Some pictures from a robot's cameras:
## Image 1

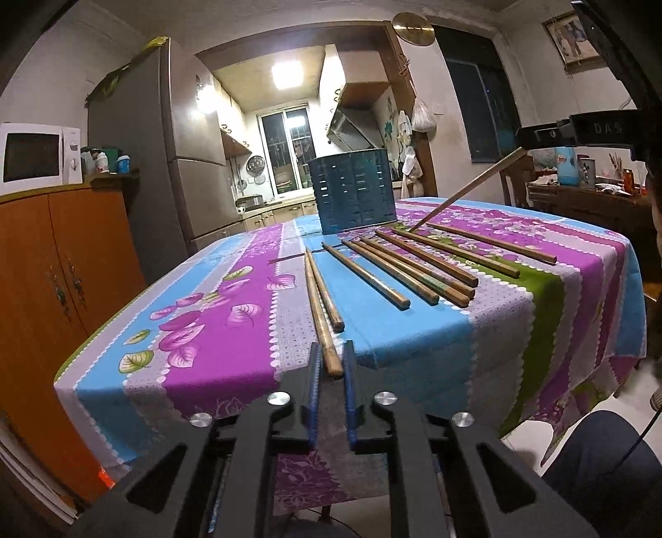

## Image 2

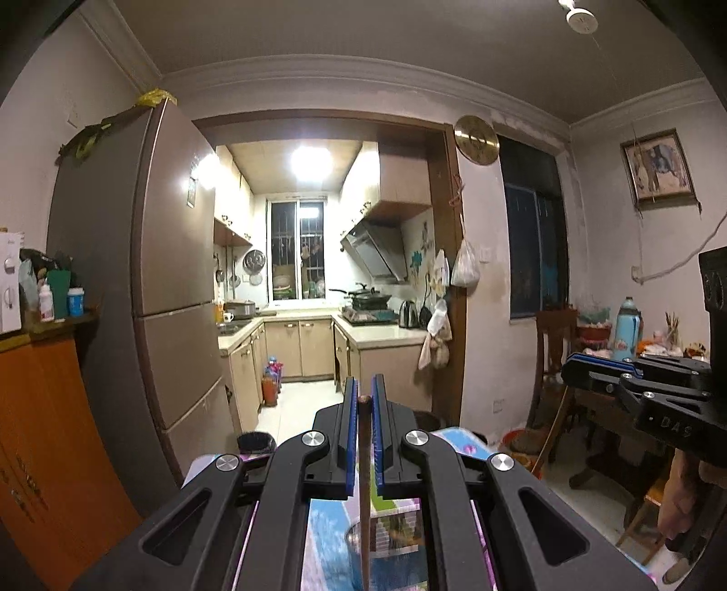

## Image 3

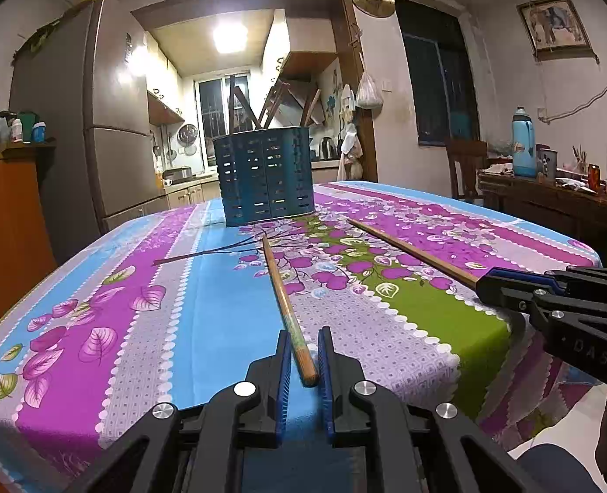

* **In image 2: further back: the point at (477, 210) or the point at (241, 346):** The point at (241, 346).
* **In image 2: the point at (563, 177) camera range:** 174.4 cm.
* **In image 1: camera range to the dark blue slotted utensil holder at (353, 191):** 43.0 cm.
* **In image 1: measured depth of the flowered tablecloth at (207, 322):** 20.0 cm.
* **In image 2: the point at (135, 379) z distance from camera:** 60.7 cm.
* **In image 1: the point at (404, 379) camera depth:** 13.2 cm.
